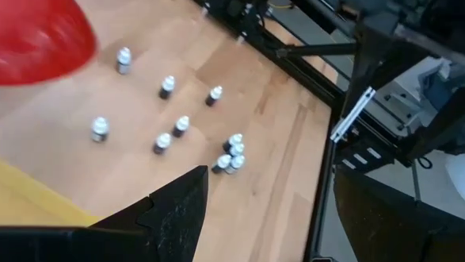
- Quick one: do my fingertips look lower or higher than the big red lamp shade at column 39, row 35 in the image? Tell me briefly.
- The fingertips are lower in the image.
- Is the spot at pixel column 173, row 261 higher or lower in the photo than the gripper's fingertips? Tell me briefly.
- The spot at pixel column 173, row 261 is lower in the photo.
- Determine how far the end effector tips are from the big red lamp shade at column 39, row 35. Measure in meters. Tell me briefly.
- The gap is 0.199 m.
